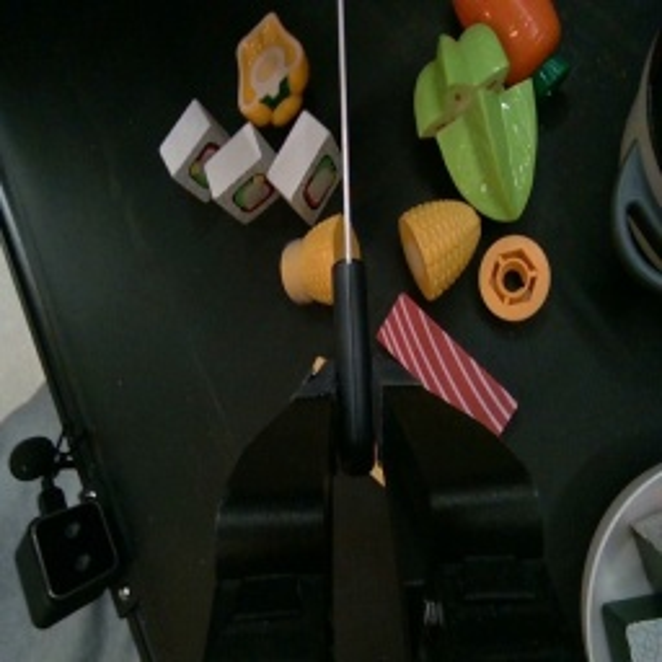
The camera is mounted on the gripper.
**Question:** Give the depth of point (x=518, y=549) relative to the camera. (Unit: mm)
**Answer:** About 72 mm.

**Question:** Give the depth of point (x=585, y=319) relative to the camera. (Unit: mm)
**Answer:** About 209 mm.

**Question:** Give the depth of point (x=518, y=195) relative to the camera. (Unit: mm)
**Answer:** About 206 mm.

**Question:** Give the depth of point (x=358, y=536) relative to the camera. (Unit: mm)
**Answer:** About 233 mm.

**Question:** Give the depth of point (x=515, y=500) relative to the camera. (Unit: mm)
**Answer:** About 73 mm.

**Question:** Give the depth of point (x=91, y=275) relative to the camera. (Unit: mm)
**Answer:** About 328 mm.

